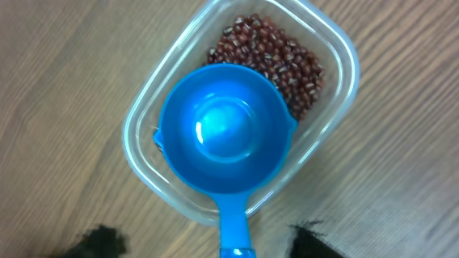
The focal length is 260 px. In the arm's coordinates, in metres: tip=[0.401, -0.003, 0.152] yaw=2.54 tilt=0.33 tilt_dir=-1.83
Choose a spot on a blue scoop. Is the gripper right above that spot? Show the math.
Blue scoop: pixel (222, 137)
Going straight down, the gripper lands at: (222, 180)
Gap right in the image ≈ -0.001 m
Gap up in the image ≈ 0.028 m
Image right, in the arm's axes = (cos(yaw), sin(yaw)) = (cos(2.54), sin(2.54)) = (-0.824, 0.566)
Image up, in the arm's axes = (-sin(yaw), cos(yaw)) = (-0.566, -0.824)
Move = gap right × image right + gap up × image up = -0.001 × (-0.824, 0.566) + 0.028 × (-0.566, -0.824) = (-0.015, -0.024) m
New position = tip + move = (0.401, -0.003) + (-0.015, -0.024) = (0.386, -0.027) m
Distance to move = √((-0.015)² + (-0.024)²) = 0.028 m
Lined up (within 0.02 m)? 0.028 ≥ 0.02, so no
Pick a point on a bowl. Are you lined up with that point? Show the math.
Bowl: pixel (305, 23)
Going straight down, the gripper lands at: (222, 180)
Gap right in the image ≈ 0.052 m
Gap up in the image ≈ 0.104 m
Image right, in the arm's axes = (cos(yaw), sin(yaw)) = (cos(2.54), sin(2.54)) = (-0.824, 0.566)
Image up, in the arm's axes = (-sin(yaw), cos(yaw)) = (-0.566, -0.824)
Move = gap right × image right + gap up × image up = 0.052 × (-0.824, 0.566) + 0.104 × (-0.566, -0.824) = (-0.102, -0.056) m
New position = tip + move = (0.401, -0.003) + (-0.102, -0.056) = (0.299, -0.059) m
Distance to move = √((-0.102)² + (-0.056)²) = 0.116 m
Lined up (within 0.02 m)? 0.116 ≥ 0.02, so no
